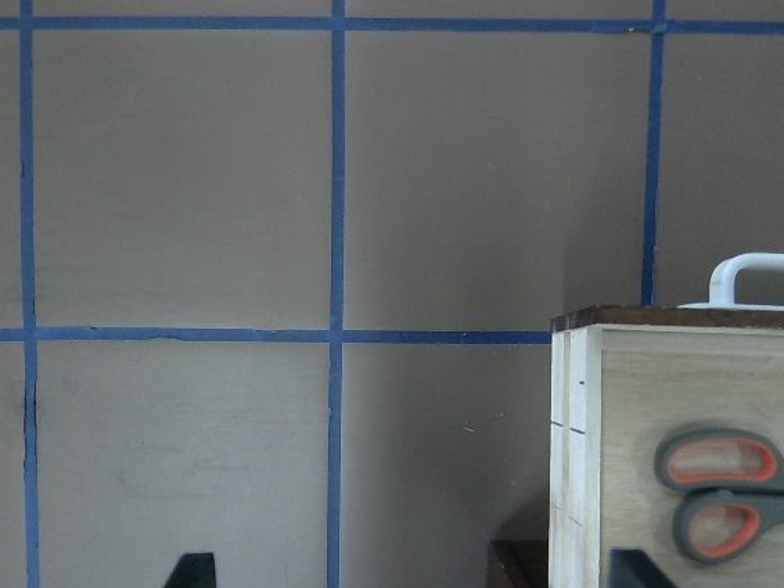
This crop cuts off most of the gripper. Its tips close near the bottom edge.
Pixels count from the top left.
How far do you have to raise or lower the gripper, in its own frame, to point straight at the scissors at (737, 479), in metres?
The TCP, moving up or down in the gripper's frame to center on the scissors at (737, 479), needs to go 0.05 metres down.
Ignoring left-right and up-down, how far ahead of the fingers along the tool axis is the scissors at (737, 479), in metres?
It's 0.21 metres.
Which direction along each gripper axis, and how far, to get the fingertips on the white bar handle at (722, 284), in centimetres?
Shift 19 centimetres to the right, 6 centimetres up and 20 centimetres forward.
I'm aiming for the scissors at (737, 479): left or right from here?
Right, no doubt.
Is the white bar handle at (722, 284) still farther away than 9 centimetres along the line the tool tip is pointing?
yes
